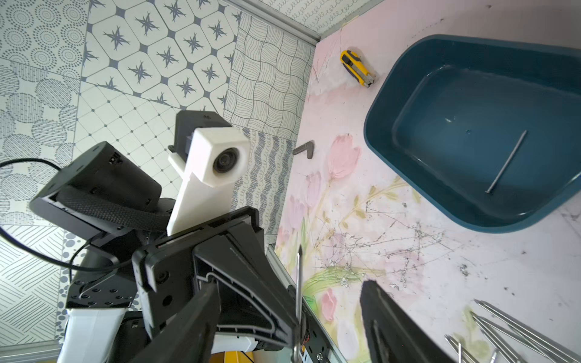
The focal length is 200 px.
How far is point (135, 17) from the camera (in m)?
0.514
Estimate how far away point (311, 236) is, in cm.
56.8
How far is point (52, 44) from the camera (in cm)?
46.2
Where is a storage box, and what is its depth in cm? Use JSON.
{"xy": [385, 103], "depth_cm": 34.8}
